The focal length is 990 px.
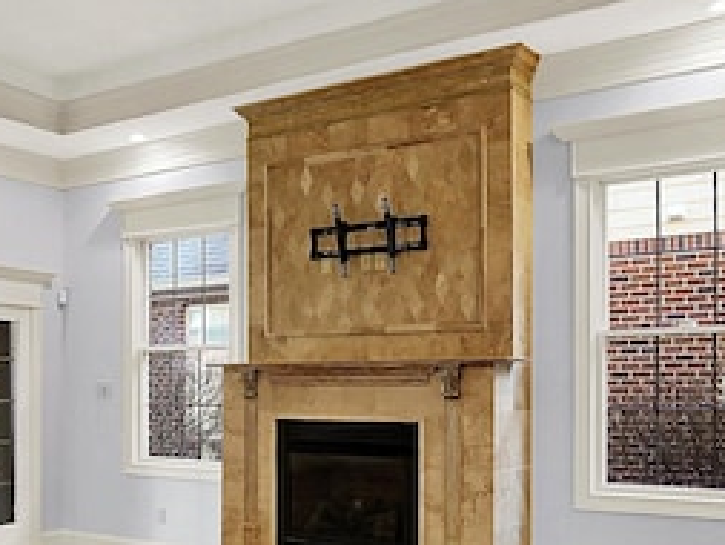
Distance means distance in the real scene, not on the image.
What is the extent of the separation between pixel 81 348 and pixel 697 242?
4.29 m

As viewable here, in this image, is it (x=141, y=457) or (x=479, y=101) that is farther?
(x=141, y=457)

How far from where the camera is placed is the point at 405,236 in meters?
5.84

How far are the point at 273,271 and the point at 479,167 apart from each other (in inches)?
54.2

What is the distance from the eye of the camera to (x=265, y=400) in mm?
5984

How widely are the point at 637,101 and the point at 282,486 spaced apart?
2.84m

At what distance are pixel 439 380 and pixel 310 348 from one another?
2.94ft

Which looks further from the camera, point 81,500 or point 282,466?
point 81,500

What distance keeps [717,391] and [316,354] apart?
6.90ft

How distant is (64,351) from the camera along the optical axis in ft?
24.6

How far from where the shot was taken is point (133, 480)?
23.3 feet

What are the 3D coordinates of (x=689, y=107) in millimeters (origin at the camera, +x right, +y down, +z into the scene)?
(1575, -796, 5567)

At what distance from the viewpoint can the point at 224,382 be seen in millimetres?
6096

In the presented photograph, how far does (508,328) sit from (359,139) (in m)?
1.42

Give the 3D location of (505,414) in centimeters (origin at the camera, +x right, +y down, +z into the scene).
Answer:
(73, 77, 550)

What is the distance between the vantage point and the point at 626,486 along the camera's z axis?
5.61 m

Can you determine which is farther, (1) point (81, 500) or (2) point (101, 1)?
(1) point (81, 500)

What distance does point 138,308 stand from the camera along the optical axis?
23.9ft

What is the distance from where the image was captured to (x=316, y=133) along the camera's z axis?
6175 millimetres

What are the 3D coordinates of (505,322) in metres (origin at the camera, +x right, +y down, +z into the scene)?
(0.73, 0.28, 5.55)

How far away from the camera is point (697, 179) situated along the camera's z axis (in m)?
5.68
